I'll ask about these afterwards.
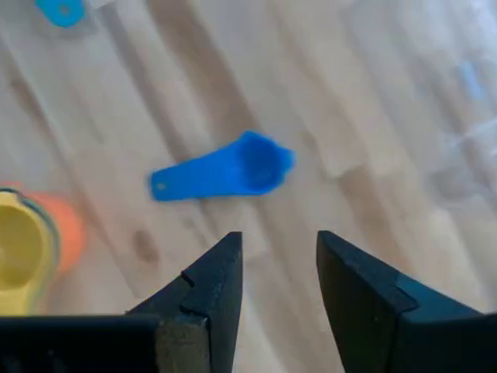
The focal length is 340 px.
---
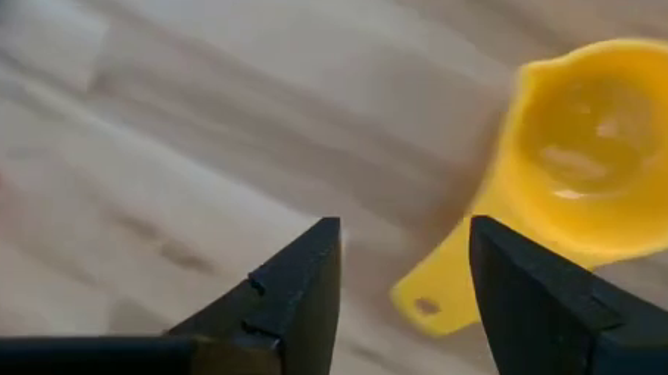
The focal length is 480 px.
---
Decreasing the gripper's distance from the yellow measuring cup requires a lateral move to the right.
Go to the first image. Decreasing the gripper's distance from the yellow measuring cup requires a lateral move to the left.
